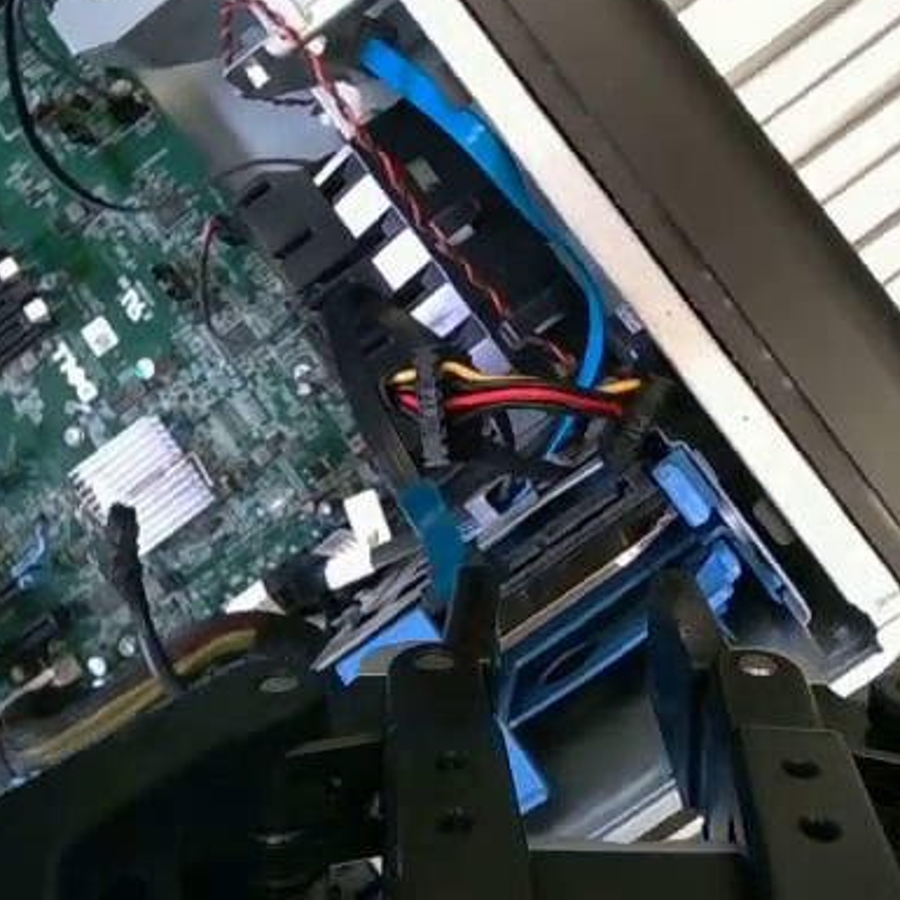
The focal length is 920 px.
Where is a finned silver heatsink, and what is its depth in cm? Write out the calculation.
Location: (143, 468)
Edge pixels: (107, 445), (176, 531)
Apparent span = sqrt((176 - 107)^2 + (531 - 445)^2) = 110 px
Real span: about 4.4 cm
Distance from the camera = focal length * real span / apparent span = 920 * 4.4 / 110 = 36.8 cm
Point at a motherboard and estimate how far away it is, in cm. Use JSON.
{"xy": [3, 361], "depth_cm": 37.6}
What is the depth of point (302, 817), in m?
0.098
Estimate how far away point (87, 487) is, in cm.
37.1
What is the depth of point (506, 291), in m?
0.273
